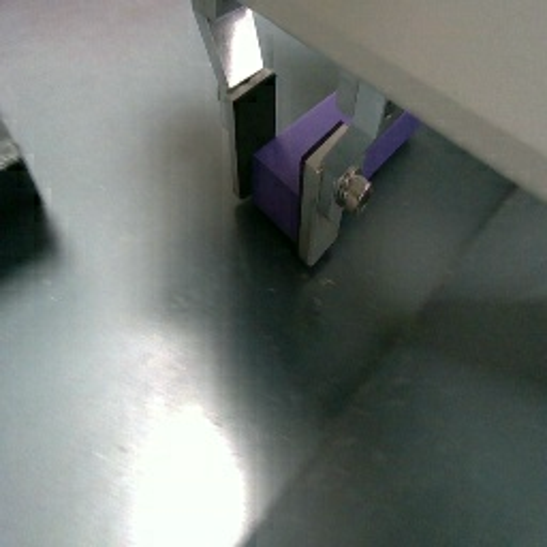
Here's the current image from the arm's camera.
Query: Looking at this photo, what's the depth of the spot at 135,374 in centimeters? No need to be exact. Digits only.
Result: 12
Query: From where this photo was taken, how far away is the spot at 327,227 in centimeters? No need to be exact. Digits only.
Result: 13
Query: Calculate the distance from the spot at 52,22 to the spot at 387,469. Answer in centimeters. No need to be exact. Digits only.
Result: 29
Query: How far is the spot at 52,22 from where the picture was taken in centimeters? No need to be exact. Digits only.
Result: 24
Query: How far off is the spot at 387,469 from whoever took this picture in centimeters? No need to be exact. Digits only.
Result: 8
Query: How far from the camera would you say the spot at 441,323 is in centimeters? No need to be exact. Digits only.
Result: 11
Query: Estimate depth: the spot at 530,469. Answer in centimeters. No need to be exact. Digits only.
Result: 7
